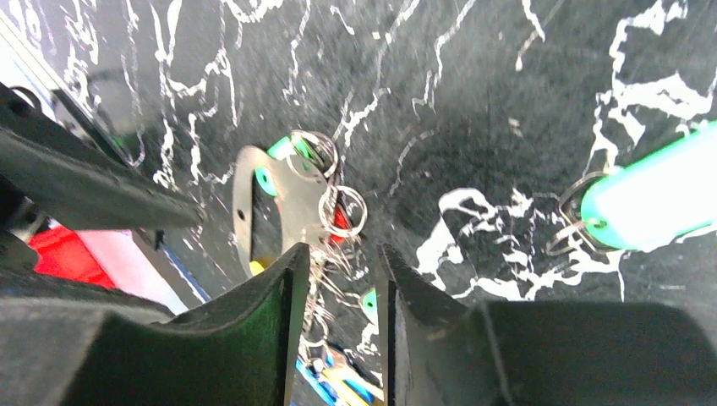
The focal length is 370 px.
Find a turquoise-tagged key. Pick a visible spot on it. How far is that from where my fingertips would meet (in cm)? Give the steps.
Where the fingertips would meet: at (339, 250), depth ≈ 14.9 cm
Turquoise-tagged key: at (648, 203), depth ≈ 10.1 cm
Ahead = object depth − fingertip depth = 10.1 − 14.9 = -4.8 cm
Right of the fingertips ≈ 8.8 cm
Down from the fingertips ≈ -1.9 cm
Total distance = √(ahead² + right² + down²) = √((-4.8)² + 8.8² + (-1.9)²) = 10.2 cm
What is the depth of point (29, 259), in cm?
16.6
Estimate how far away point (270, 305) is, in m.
0.10
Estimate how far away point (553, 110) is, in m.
0.11
